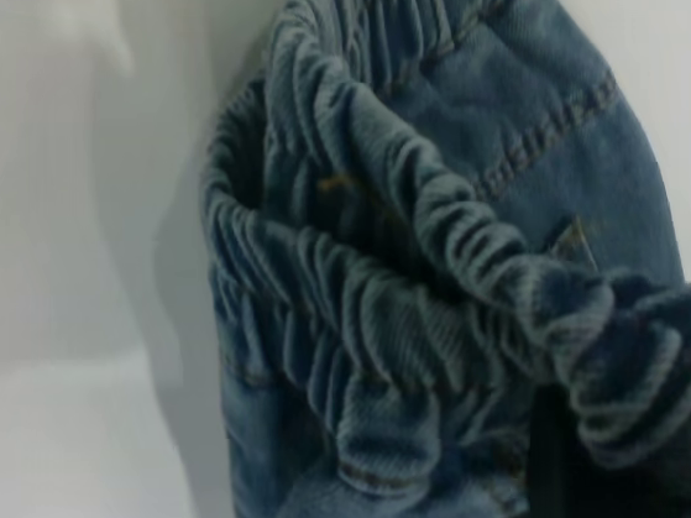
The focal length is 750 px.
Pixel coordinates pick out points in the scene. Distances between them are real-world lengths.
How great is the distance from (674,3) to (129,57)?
21.0cm

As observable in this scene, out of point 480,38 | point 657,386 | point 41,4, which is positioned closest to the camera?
point 657,386

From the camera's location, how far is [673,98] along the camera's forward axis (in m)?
0.30

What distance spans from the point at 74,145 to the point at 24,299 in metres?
0.04

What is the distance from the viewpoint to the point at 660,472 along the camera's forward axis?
10.8 centimetres

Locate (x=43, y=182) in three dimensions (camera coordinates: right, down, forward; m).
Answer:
(-0.074, -0.019, 0.187)

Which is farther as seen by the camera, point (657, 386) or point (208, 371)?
point (208, 371)

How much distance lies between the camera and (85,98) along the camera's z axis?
0.19m

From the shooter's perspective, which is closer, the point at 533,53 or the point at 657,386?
the point at 657,386

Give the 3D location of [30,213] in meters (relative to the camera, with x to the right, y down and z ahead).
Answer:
(-0.077, -0.011, 0.187)

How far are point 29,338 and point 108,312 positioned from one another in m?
0.02

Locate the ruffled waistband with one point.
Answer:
[432, 249]

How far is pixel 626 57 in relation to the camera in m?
0.28

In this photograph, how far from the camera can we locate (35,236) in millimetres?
188

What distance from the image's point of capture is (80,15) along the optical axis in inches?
7.18

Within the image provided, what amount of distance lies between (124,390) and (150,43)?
9.4 cm

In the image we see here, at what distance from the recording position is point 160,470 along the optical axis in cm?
22.5

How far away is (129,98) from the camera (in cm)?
19.3
